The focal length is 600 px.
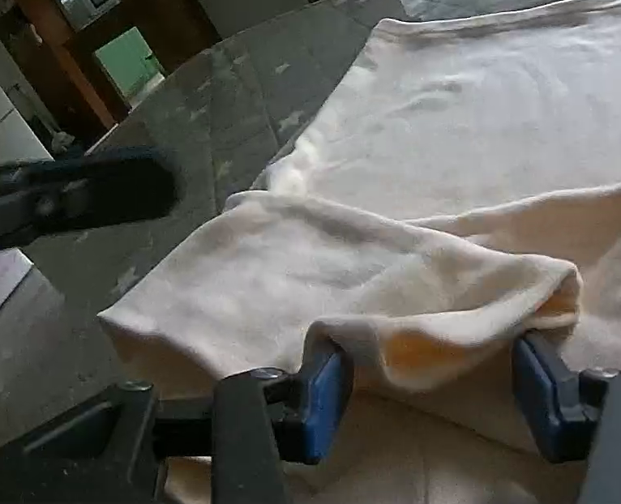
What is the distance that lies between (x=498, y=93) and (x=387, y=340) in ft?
0.668

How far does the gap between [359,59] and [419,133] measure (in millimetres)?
121

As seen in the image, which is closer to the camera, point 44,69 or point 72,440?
point 72,440

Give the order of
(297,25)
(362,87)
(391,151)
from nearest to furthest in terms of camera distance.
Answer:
(391,151) < (362,87) < (297,25)

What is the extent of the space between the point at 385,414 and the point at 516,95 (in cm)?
19.6

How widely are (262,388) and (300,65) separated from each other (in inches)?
18.57

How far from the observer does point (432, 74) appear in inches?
14.08

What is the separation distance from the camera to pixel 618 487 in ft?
0.206

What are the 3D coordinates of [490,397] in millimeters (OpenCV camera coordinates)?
(43, 36, 141)

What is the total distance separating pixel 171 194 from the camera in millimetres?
166

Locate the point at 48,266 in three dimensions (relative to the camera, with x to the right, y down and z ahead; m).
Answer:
(-0.243, 0.018, 0.518)

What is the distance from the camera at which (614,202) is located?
0.560 ft

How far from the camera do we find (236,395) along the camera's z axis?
9.7cm

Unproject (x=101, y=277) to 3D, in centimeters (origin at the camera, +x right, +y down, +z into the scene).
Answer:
(-15.2, 2.0, 42.0)

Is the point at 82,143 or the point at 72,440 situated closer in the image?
the point at 72,440

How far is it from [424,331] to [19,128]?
4688mm

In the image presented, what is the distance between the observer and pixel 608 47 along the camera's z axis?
277 mm

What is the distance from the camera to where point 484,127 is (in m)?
0.284

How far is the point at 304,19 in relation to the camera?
66.2cm

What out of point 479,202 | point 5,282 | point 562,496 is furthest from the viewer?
point 5,282

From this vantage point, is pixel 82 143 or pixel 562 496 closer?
pixel 562 496

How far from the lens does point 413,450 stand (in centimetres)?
15.5

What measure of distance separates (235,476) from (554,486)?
8.9 centimetres
